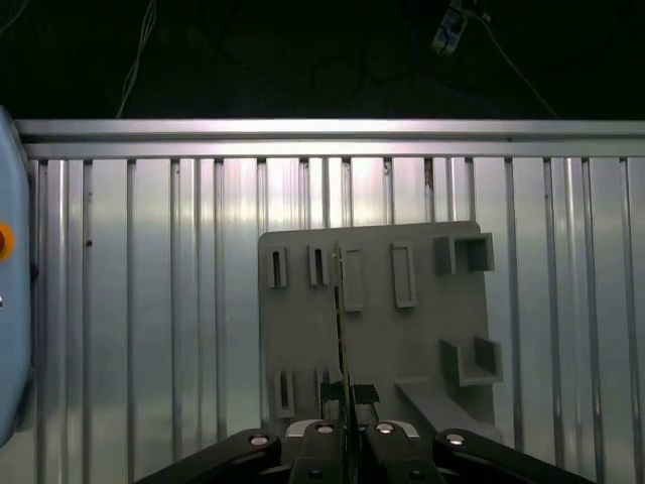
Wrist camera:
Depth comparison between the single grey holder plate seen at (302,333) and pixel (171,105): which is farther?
Pixel (171,105).
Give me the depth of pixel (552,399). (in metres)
0.377 metres.
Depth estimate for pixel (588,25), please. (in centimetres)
126.8 centimetres.
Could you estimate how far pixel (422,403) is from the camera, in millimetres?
315 millimetres.
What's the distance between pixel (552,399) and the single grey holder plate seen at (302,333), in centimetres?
24.8 centimetres.
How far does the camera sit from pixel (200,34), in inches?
47.1 inches.
